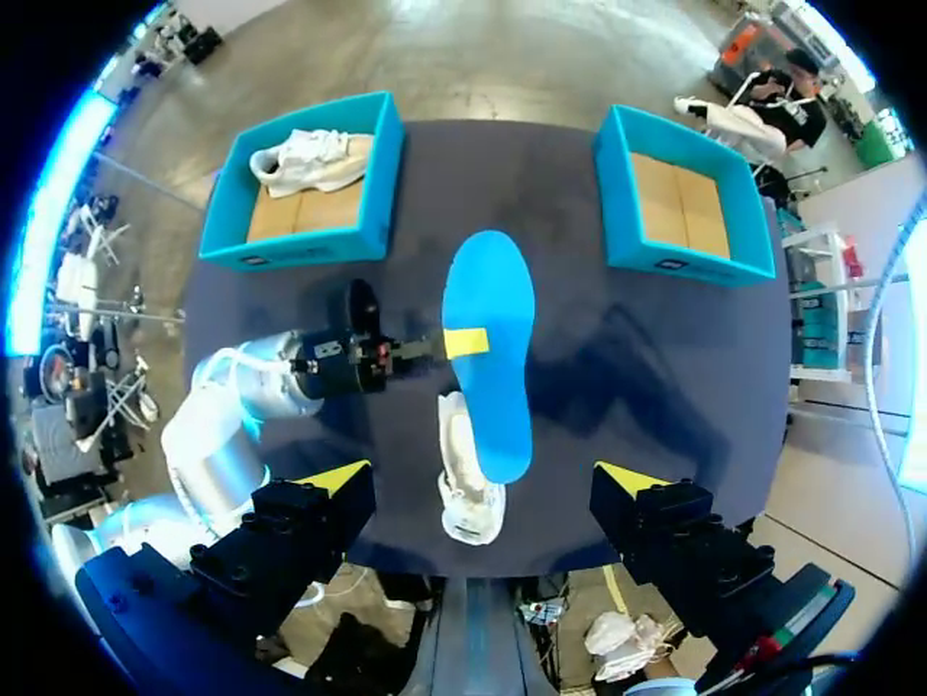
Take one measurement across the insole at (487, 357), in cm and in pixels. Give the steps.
Real span ≈ 6.9 cm
Opposite edges: (452, 357), (525, 357)
Apparent span = 525 - 452 = 73 px
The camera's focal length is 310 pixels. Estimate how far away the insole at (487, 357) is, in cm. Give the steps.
Depth = focal length · real span / apparent span = 310 · 6.9 / 73 = 29.3 cm
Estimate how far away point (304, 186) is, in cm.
47.6
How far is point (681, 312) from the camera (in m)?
0.530
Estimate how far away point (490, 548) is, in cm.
52.8
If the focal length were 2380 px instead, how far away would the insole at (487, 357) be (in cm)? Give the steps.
Depth = focal length · real span / apparent span = 2380 · 6.9 / 73 = 225.0 cm
